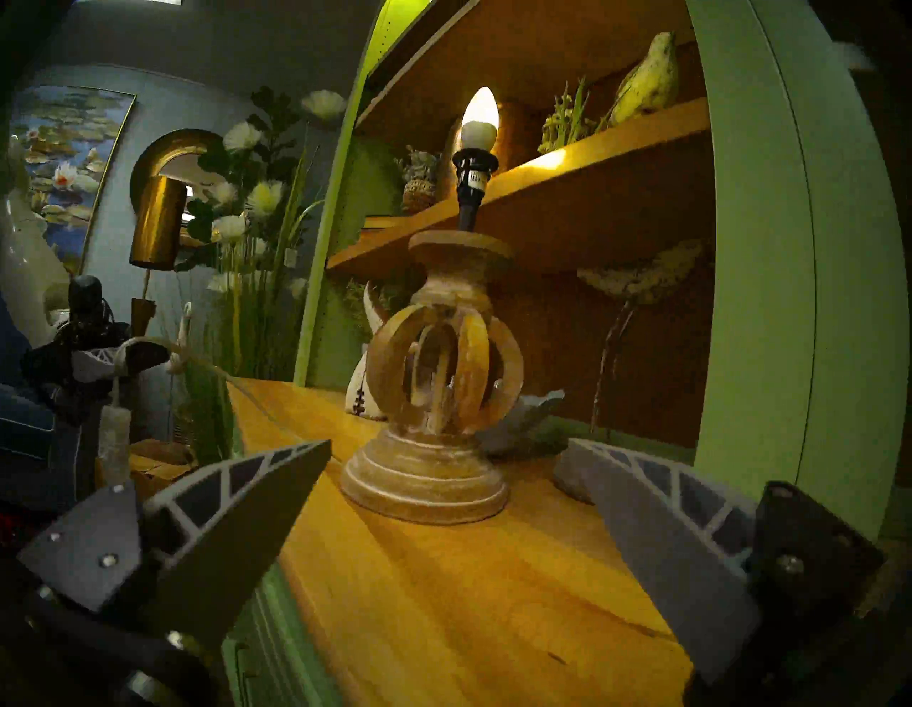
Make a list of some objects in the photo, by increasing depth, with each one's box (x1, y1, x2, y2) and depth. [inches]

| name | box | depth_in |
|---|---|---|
| wooden table lamp | [341, 88, 524, 525] | 11.2 |
| bird sculpture on stand | [577, 239, 704, 433] | 12.4 |
| yellow bird figurine | [608, 32, 679, 126] | 13.8 |
| small potted plant | [396, 146, 440, 215] | 28.8 |
| white flower | [245, 181, 284, 218] | 37.0 |
| white flower | [301, 90, 347, 121] | 40.5 |
| white flower | [211, 213, 247, 242] | 42.1 |
| white flower | [223, 122, 263, 152] | 44.4 |
| cardboard box | [95, 439, 199, 501] | 44.9 |
| gold cylindrical lampshade | [130, 176, 187, 270] | 55.5 |
| white flower | [212, 181, 237, 206] | 56.2 |
| round gold mirror | [130, 129, 224, 213] | 67.9 |

